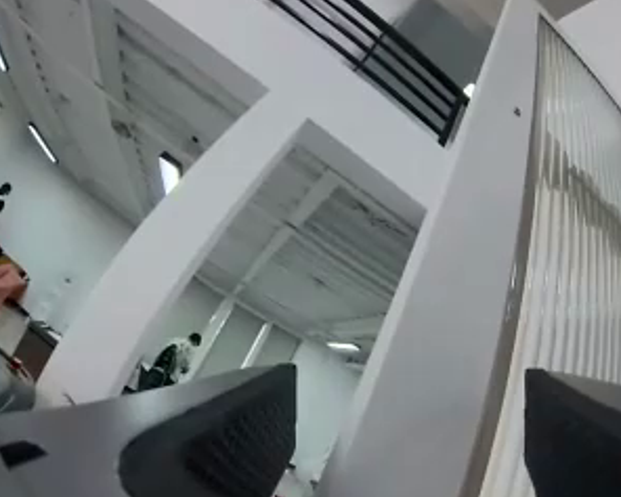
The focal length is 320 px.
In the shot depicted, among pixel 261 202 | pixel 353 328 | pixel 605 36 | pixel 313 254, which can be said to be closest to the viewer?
pixel 605 36

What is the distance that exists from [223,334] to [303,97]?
5.907 m

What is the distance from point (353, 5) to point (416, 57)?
621mm

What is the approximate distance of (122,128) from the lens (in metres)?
2.728

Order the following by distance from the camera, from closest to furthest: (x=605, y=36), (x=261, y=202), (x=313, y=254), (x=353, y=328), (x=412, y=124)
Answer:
(x=605, y=36), (x=412, y=124), (x=261, y=202), (x=313, y=254), (x=353, y=328)

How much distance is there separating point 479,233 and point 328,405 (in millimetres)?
7129

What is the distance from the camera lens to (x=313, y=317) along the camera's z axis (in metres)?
5.446

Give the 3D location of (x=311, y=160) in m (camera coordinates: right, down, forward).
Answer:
(-0.006, -0.553, 1.977)

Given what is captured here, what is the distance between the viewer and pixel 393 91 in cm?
186.7

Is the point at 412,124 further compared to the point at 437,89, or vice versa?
the point at 437,89

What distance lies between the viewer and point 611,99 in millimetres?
235

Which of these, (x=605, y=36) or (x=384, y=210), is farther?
(x=384, y=210)

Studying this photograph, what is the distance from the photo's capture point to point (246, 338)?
21.747 ft

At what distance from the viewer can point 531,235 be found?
11.4cm

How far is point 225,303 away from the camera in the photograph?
6570 millimetres

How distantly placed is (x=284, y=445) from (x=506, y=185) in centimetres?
13.0

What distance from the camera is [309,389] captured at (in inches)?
259.88

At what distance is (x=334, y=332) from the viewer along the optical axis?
5603 millimetres

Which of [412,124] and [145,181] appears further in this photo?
[145,181]

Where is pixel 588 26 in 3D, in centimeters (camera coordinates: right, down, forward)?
(132.9, -112.6, 94.9)

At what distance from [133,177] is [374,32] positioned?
333.9 cm

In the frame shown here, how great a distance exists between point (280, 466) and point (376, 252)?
2624 mm

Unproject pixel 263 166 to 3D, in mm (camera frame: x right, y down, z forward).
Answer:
(-194, -320, 1261)
